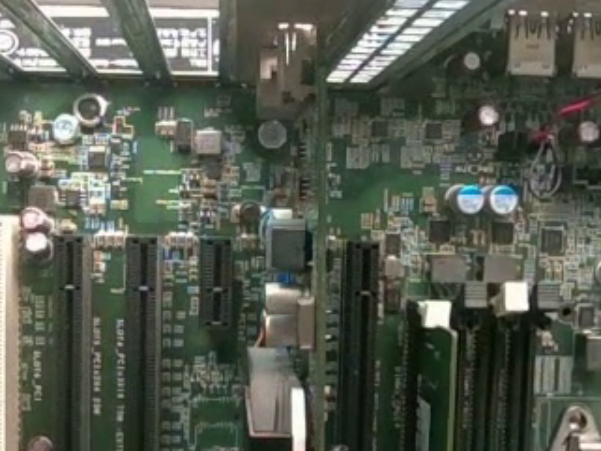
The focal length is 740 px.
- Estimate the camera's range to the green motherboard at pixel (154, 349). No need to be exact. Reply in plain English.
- About 21 cm from the camera.
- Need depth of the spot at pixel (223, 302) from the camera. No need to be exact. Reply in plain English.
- Somewhere near 21 cm.
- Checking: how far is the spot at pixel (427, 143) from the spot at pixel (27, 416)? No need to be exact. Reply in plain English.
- Estimated: 14 cm.
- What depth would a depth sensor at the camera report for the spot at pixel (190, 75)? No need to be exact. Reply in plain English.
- That's 20 cm.
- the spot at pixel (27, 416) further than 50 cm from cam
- No.
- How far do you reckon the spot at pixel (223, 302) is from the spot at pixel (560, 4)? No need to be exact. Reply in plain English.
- approx 12 cm
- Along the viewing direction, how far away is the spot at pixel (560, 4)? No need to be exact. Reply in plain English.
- I'd say 19 cm.
